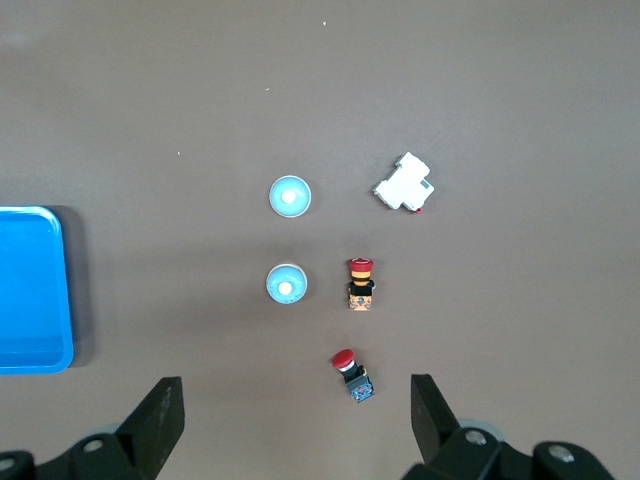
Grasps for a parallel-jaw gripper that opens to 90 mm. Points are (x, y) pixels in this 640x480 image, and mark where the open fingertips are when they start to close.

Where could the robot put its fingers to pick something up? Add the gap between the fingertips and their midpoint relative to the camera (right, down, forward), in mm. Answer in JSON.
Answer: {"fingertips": [[339, 380], [369, 362]], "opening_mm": 58, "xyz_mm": [52, 211, 627]}

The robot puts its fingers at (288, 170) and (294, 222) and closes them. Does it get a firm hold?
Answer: Yes

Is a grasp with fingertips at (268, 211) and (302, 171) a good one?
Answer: Yes

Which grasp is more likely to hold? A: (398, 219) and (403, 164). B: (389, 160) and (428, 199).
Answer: B

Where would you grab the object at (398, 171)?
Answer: [[378, 172], [424, 208]]

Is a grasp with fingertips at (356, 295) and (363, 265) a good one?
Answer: No

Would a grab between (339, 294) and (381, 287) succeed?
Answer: Yes

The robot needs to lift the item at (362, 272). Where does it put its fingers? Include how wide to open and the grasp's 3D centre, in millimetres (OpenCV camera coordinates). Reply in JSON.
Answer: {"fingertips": [[342, 282], [378, 282]], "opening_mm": 57, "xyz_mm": [60, 64, 609]}

